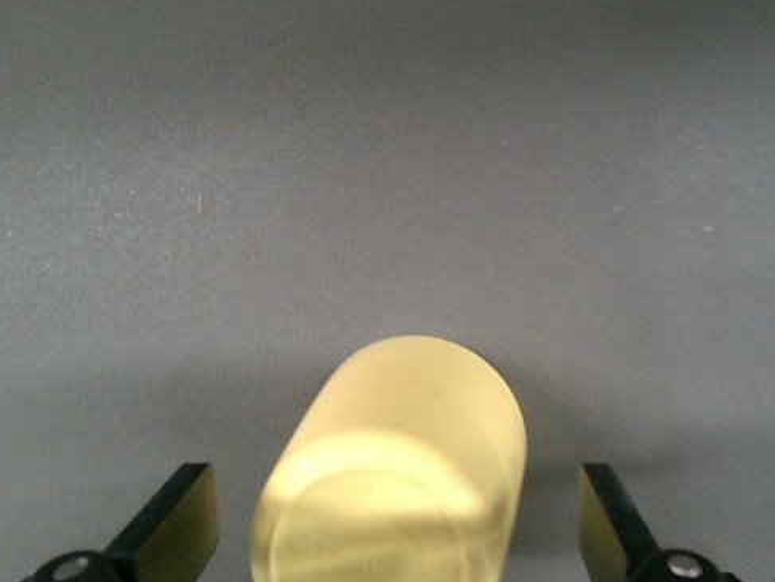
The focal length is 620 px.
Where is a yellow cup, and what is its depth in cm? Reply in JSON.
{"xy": [383, 520], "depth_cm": 12.9}
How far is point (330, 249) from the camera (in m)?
0.216
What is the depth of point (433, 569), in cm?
12.9
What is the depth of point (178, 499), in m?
0.133
